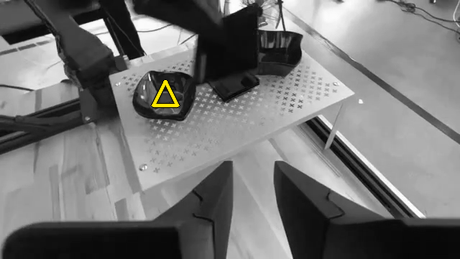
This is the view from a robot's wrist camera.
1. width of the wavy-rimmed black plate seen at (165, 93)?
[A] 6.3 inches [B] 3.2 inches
[B]
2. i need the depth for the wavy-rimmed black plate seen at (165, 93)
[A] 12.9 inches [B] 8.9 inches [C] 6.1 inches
[A]
